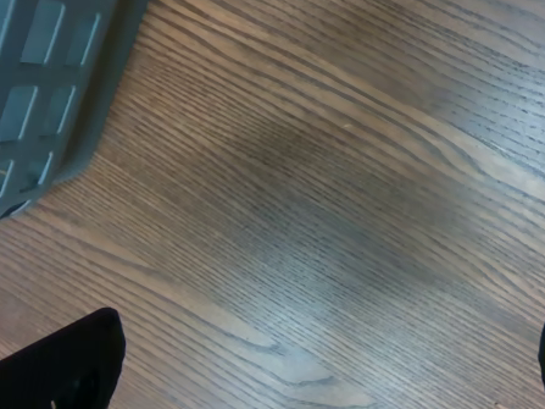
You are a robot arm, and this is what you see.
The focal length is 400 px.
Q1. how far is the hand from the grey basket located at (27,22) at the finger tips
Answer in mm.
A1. 152 mm, roughly.

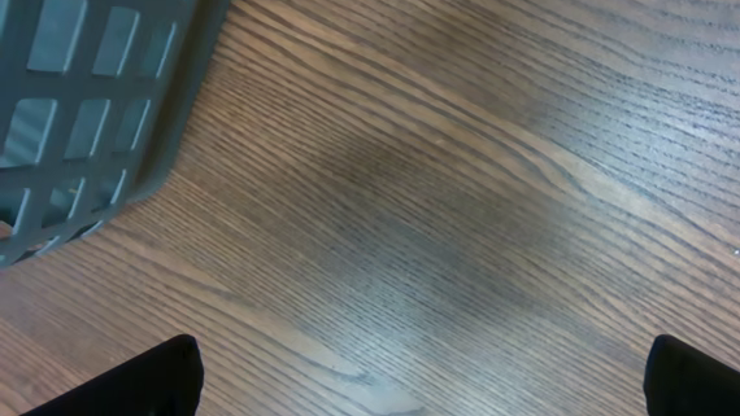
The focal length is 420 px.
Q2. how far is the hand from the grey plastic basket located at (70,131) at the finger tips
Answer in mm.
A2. 159 mm, roughly.

